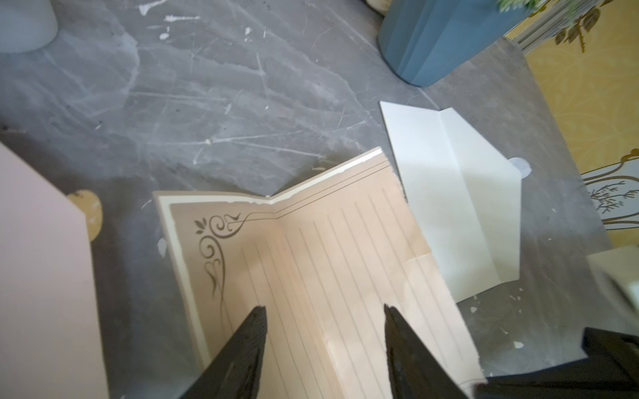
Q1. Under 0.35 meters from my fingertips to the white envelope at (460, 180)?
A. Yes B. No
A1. A

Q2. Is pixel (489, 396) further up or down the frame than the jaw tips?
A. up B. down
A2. B

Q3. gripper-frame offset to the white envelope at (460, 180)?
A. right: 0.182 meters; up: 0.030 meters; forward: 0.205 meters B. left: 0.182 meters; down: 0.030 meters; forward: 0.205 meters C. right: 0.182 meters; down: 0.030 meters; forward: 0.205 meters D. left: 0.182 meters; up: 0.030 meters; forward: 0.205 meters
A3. C

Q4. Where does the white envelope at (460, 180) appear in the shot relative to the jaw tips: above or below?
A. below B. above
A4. B

